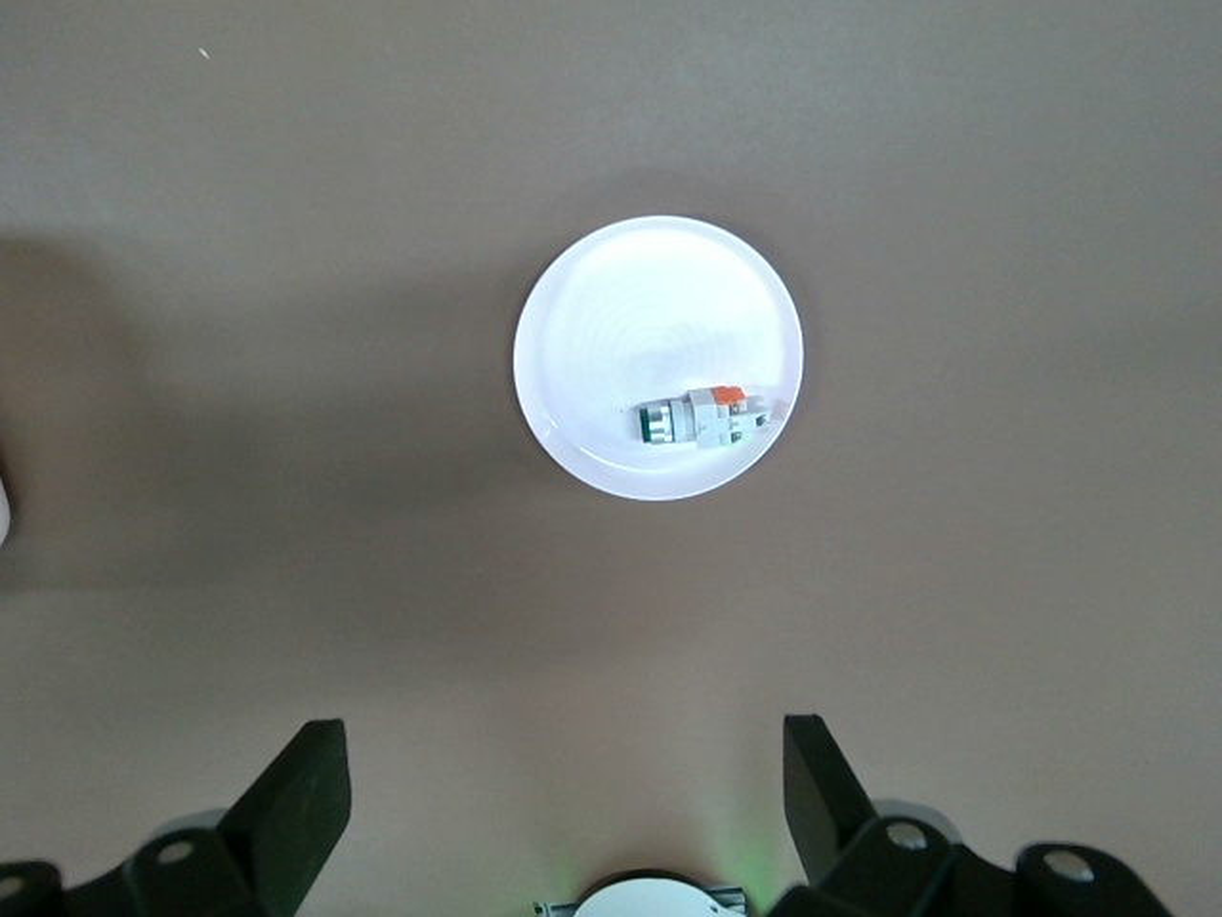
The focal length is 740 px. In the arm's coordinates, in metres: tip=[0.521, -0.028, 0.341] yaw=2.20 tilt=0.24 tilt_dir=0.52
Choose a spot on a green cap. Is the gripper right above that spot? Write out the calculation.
Green cap: at (707, 417)
Going straight down, the gripper lands at: (605, 371)
Offset right in the image ≈ 0.064 m
Offset up in the image ≈ -0.023 m
Image right, in the arm's axes = (cos(yaw), sin(yaw)) = (cos(2.20), sin(2.20)) = (-0.589, 0.808)
Image up, in the arm's axes = (-sin(yaw), cos(yaw)) = (-0.808, -0.589)
Move = offset right * image right + offset up * image up = 0.064 * (-0.589, 0.808) + (-0.023) * (-0.808, -0.589) = (-0.019, 0.065) m
New position = tip + move = (0.521, -0.028) + (-0.019, 0.065) = (0.502, 0.037) m
Length of the move = sqrt((-0.019)^2 + 0.065^2) = 0.068 m
Lined up (within 0.02 m)? 0.068 >= 0.02, so no
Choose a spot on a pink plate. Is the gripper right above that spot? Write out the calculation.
Pink plate: at (611, 316)
Going straight down, the gripper lands at: (605, 371)
Offset right in the image ≈ 0.004 m
Offset up in the image ≈ 0.036 m
Image right, in the arm's axes = (cos(yaw), sin(yaw)) = (cos(2.20), sin(2.20)) = (-0.589, 0.808)
Image up, in the arm's axes = (-sin(yaw), cos(yaw)) = (-0.808, -0.589)
Move = offset right * image right + offset up * image up = 0.004 * (-0.589, 0.808) + 0.036 * (-0.808, -0.589) = (-0.031, -0.018) m
New position = tip + move = (0.521, -0.028) + (-0.031, -0.018) = (0.490, -0.046) m
Length of the move = sqrt((-0.031)^2 + (-0.018)^2) = 0.036 m
Lined up (within 0.02 m)? 0.036 >= 0.02, so no
